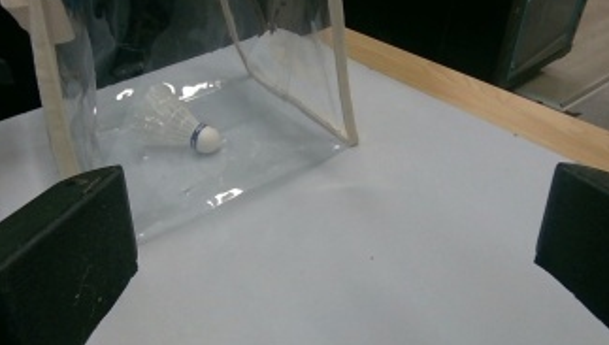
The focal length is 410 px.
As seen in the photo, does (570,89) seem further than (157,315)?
Yes

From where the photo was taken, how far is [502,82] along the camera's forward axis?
1646mm

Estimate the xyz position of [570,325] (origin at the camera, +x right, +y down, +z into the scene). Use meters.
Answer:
(0.160, 0.092, 0.240)

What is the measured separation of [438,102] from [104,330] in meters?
0.373

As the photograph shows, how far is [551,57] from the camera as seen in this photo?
1.817 m

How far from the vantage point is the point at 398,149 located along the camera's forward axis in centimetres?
38.5

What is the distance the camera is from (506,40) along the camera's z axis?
4.894ft

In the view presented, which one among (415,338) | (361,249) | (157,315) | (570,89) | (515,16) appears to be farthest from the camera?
(570,89)

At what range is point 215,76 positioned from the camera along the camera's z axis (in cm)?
53.7

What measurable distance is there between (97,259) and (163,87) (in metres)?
0.477

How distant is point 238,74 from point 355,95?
16.3 cm

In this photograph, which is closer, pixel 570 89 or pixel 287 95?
pixel 287 95

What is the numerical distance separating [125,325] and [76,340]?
225mm

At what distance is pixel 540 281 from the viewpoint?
0.264 m

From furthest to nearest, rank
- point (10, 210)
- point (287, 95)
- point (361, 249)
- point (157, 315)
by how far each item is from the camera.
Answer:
point (287, 95) > point (10, 210) > point (361, 249) > point (157, 315)

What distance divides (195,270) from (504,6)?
1.514 meters

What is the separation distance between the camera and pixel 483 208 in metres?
0.319

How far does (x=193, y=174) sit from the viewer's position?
38.3 cm

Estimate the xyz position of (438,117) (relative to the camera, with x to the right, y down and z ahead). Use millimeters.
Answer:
(137, -56, 419)

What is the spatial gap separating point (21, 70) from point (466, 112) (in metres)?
0.562

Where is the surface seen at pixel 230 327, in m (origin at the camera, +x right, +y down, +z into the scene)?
(-0.047, 0.099, 0.259)

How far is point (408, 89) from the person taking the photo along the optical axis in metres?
0.469

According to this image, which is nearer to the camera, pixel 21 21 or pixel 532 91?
pixel 21 21
